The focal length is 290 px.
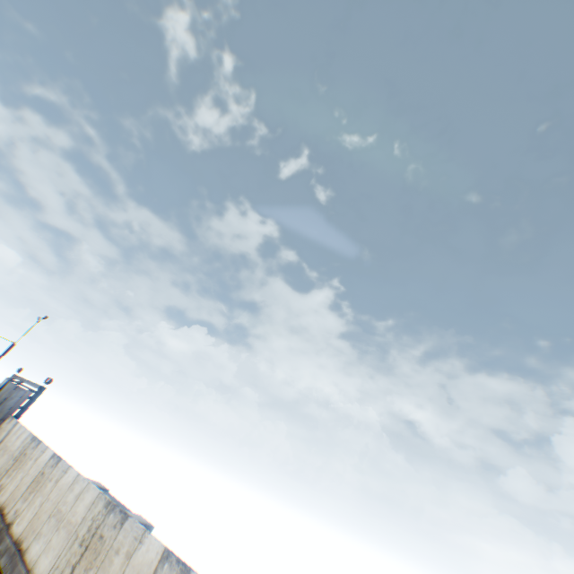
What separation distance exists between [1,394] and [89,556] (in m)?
26.8

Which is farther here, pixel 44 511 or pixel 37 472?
pixel 37 472

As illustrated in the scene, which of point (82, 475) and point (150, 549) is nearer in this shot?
point (150, 549)

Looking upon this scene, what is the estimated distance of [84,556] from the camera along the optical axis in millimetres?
9836

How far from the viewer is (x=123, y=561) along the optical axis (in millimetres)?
8977

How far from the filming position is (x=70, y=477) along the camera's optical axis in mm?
13156

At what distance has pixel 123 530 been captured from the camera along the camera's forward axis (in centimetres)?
976

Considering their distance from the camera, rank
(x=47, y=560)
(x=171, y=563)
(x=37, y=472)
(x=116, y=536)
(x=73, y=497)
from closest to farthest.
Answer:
(x=171, y=563)
(x=116, y=536)
(x=47, y=560)
(x=73, y=497)
(x=37, y=472)

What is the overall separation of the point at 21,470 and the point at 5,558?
204 inches

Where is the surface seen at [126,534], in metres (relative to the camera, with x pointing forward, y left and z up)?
(9.61, 5.39, -8.27)

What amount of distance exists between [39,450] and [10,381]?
60.7ft

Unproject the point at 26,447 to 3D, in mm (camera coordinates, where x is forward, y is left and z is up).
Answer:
(17266, 15674, -9631)

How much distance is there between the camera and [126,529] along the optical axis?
9711 mm

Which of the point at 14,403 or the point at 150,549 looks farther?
the point at 14,403

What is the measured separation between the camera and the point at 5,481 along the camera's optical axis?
15.8 m

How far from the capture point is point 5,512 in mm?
13852

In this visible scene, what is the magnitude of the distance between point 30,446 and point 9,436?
4476mm

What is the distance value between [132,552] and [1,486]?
12857mm

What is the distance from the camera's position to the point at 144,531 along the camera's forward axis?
9.32 m

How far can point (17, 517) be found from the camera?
13164mm

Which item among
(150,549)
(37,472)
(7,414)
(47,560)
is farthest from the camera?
(7,414)

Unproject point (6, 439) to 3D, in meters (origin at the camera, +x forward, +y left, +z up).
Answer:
(19.36, 18.91, -10.31)

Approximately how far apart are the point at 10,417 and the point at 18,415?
18.2 inches
